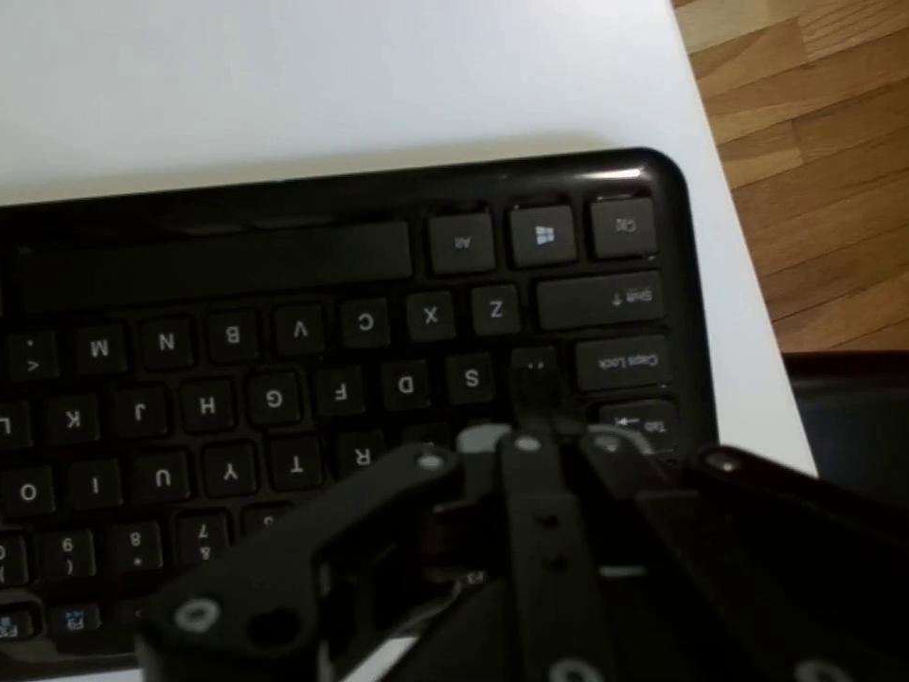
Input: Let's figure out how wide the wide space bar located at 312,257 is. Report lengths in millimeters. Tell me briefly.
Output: The wide space bar located at 312,257 is roughly 17 mm across.
